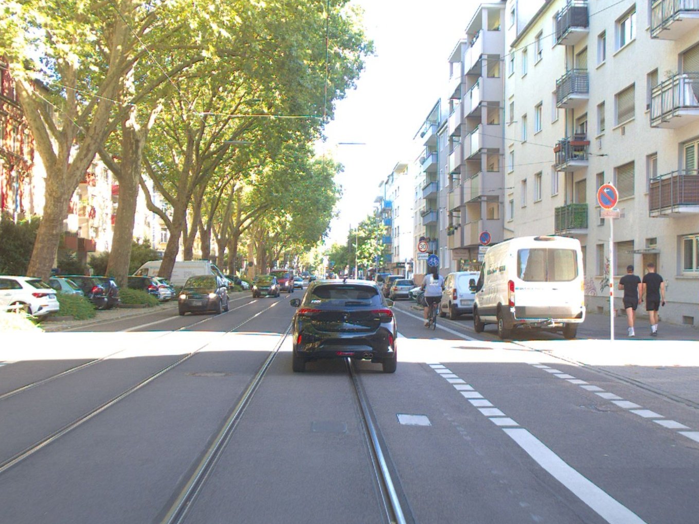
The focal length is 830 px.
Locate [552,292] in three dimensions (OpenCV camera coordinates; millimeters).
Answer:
(5157, 750, 21008)

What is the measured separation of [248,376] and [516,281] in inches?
402

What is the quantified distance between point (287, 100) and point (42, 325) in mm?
14942

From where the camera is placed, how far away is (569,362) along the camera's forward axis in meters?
15.7

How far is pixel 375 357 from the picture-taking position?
12.8 m

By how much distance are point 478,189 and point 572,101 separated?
53.5 feet

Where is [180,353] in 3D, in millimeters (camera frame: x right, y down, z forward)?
(-3338, 1714, 16460)

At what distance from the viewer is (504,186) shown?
51152 mm

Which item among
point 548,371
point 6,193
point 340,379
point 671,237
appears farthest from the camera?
point 6,193

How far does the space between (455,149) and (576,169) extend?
81.2 ft

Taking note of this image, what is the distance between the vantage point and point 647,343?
771 inches

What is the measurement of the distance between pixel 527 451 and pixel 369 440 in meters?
1.47

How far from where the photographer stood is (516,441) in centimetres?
810

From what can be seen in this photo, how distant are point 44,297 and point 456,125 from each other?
131 feet

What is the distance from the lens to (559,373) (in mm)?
13640

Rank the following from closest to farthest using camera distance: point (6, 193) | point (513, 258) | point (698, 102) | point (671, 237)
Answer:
1. point (513, 258)
2. point (698, 102)
3. point (671, 237)
4. point (6, 193)

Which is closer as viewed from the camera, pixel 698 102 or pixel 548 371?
pixel 548 371

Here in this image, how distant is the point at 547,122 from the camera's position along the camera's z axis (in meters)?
40.8

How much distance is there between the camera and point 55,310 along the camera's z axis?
26039 mm

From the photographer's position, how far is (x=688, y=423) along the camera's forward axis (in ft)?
30.4

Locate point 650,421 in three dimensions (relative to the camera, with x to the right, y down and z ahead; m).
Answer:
(3.42, 1.73, 9.38)

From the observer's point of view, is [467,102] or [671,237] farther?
[467,102]

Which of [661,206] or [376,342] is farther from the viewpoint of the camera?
[661,206]
